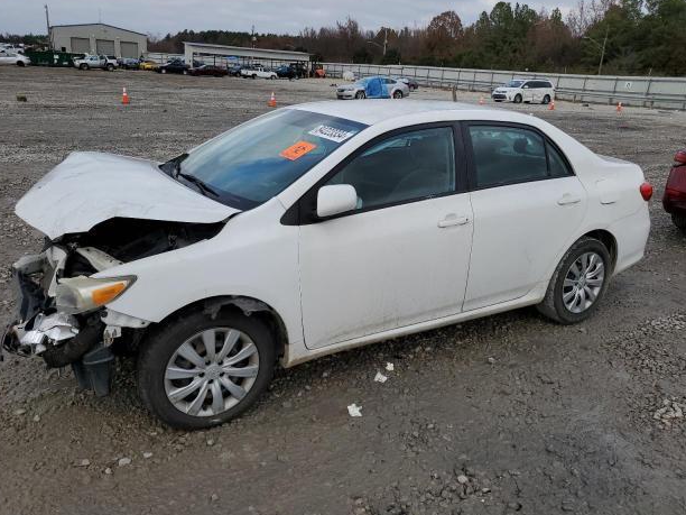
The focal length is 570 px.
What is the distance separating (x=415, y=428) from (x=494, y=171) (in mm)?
1762

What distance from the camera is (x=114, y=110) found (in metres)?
19.0

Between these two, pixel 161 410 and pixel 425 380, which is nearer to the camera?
pixel 161 410

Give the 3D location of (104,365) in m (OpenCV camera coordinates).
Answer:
(-1.18, 0.53, 2.84)

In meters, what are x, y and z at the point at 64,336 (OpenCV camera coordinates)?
(-1.34, 0.38, 2.76)

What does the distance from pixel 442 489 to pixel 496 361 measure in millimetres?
1376

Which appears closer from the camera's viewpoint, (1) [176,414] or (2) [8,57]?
(1) [176,414]

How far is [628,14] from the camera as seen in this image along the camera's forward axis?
259 feet

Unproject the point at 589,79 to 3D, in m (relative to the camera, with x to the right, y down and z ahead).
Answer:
(20.63, -14.94, 47.61)

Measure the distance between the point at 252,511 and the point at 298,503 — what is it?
210 millimetres

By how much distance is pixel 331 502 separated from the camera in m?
2.66

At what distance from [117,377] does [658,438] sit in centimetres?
317

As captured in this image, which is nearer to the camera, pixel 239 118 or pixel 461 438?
pixel 461 438

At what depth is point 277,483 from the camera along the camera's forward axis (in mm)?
2760

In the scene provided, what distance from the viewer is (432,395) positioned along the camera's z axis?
11.5 ft

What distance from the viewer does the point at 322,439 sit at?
309 cm

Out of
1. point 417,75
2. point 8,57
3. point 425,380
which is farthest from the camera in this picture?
point 417,75

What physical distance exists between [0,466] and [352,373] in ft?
6.46

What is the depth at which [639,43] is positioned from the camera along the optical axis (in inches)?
2813

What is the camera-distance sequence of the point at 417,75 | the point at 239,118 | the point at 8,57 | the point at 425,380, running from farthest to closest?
the point at 417,75, the point at 8,57, the point at 239,118, the point at 425,380

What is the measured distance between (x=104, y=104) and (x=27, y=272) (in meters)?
19.8

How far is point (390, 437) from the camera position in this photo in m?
3.12

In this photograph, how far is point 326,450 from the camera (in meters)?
3.00
